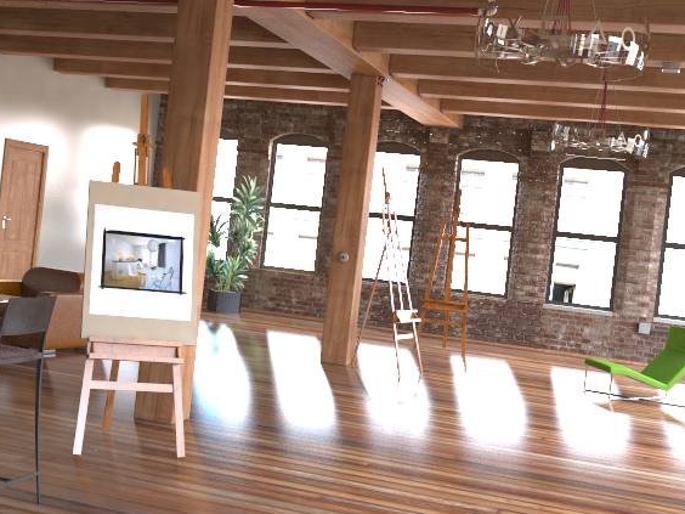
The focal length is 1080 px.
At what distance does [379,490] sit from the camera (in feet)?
20.0

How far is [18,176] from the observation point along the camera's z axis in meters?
13.6

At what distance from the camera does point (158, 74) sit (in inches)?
537

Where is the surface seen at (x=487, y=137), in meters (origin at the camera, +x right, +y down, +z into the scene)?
(2.11, -1.74, 15.86)

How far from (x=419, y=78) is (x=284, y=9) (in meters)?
3.48

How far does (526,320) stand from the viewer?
15.7m

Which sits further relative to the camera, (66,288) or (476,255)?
(476,255)

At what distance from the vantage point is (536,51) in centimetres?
488

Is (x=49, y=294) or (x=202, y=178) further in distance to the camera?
(x=49, y=294)

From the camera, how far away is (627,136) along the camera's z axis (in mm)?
9040

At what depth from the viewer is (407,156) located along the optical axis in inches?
646

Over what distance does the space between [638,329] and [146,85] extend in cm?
775

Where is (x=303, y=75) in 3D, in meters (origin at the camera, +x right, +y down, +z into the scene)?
(-0.48, -2.22, 13.13)

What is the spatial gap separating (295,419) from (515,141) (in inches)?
345

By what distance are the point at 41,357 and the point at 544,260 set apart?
11.6 m

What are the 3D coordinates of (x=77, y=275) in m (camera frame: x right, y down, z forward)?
(-2.59, 0.18, 10.34)

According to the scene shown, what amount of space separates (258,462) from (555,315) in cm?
989

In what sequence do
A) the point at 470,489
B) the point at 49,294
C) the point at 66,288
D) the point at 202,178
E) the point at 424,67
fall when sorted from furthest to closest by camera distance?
the point at 424,67 > the point at 66,288 > the point at 49,294 > the point at 202,178 > the point at 470,489

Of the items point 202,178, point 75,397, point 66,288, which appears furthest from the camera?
point 66,288

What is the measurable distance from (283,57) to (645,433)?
17.6 ft

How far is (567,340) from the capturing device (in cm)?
1559

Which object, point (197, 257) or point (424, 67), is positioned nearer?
point (197, 257)

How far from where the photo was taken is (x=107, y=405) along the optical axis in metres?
6.73
